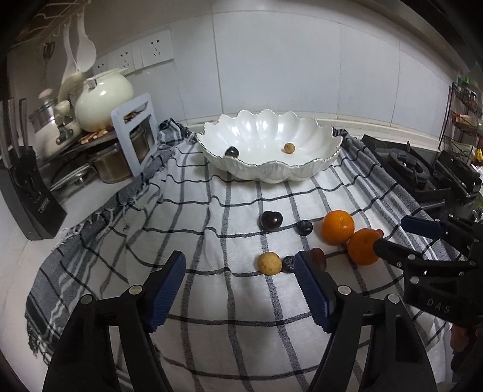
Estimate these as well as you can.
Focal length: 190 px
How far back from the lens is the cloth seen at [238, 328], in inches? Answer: The cloth seen at [238, 328] sits about 6.1 in away.
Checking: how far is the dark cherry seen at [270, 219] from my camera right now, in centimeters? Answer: The depth is 23.6 cm.
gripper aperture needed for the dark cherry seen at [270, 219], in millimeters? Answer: 30 mm wide.
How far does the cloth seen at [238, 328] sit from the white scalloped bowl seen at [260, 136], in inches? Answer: Roughly 16.1 in in a straight line.
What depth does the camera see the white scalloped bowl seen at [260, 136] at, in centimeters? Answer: I'd estimate 43.7 cm.
